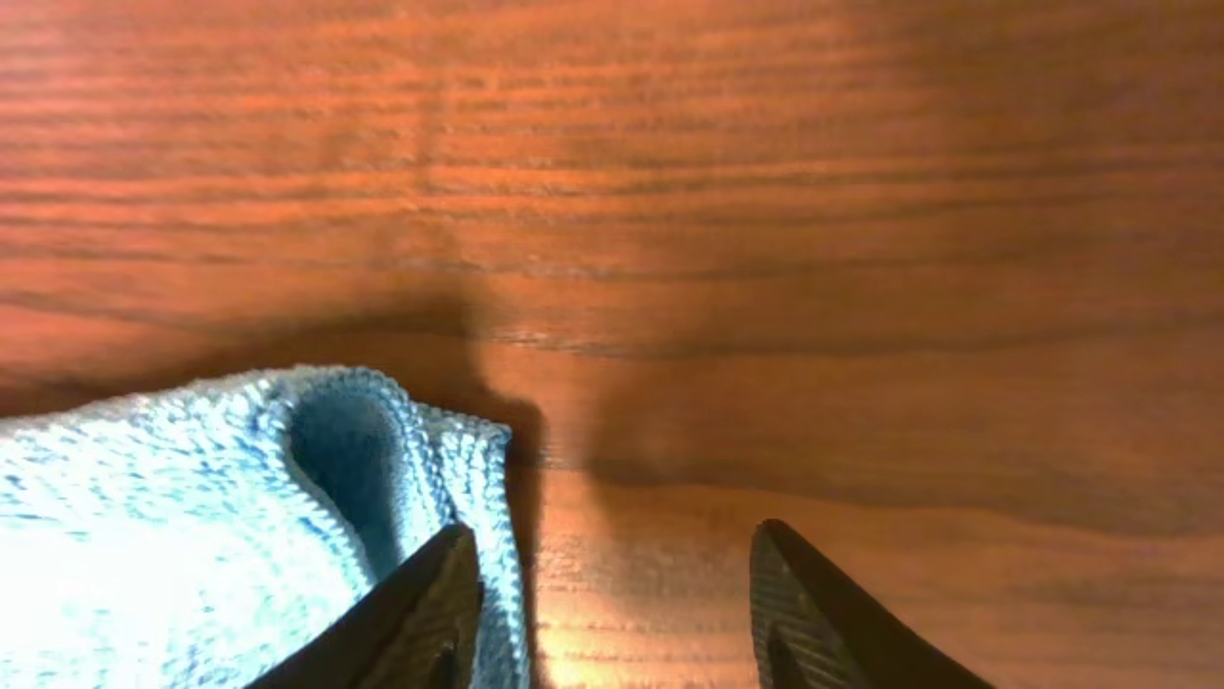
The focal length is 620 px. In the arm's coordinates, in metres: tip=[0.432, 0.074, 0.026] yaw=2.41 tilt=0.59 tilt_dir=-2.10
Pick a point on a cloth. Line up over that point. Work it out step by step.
Cloth: pixel (218, 504)
Spot straight below the gripper: (626, 536)
Offset right in the image ≈ -0.080 m
Offset up in the image ≈ 0.006 m
Image right, in the arm's axes = (cos(yaw), sin(yaw)) = (cos(2.41), sin(2.41)) = (-0.744, 0.668)
Image up, in the arm's axes = (-sin(yaw), cos(yaw)) = (-0.668, -0.744)
Move = offset right × image right + offset up × image up = -0.080 × (-0.744, 0.668) + 0.006 × (-0.668, -0.744) = (0.056, -0.058) m
New position = tip + move = (0.432, 0.074) + (0.056, -0.058) = (0.488, 0.016) m
Length of the move = √(0.056² + (-0.058)²) = 0.081 m
Lined up to begin with (within 0.02 m)? 0.081 ≥ 0.02, so no
